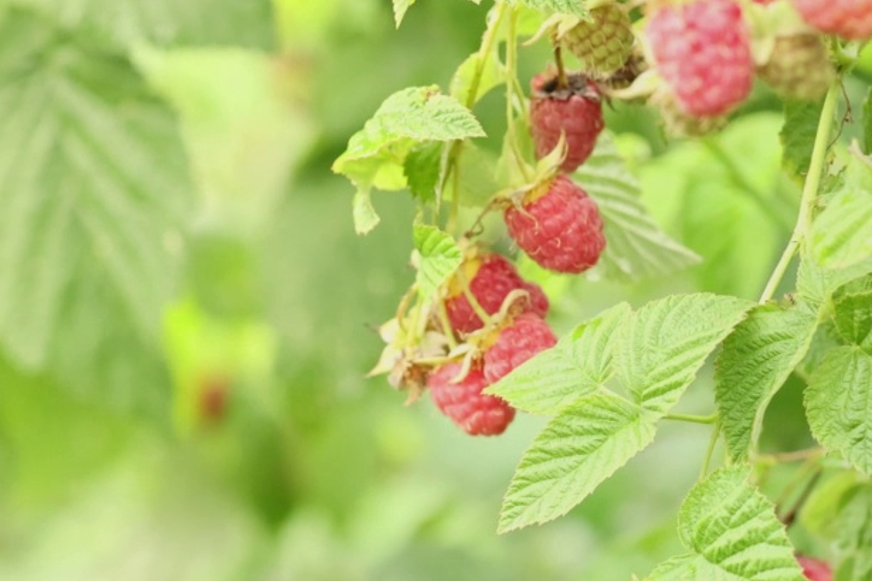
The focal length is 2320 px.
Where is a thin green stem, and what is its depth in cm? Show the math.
Position in the image: (806, 194)
Endpoints: (767, 302), (837, 91)
Apparent size = √((837 − 767)² + (302 − 91)²) = 222 px
Actual size ≈ 3.6 cm
Depth = focal length × actual size / apparent size = 2320 × 3.6 / 222 = 37.6 cm
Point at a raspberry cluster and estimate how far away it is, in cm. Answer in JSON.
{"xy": [766, 26], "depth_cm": 33.8}
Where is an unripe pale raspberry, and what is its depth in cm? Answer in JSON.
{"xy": [702, 51], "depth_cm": 33.5}
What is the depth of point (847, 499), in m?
0.45
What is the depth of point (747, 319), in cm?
38.3
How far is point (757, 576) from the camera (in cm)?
36.0
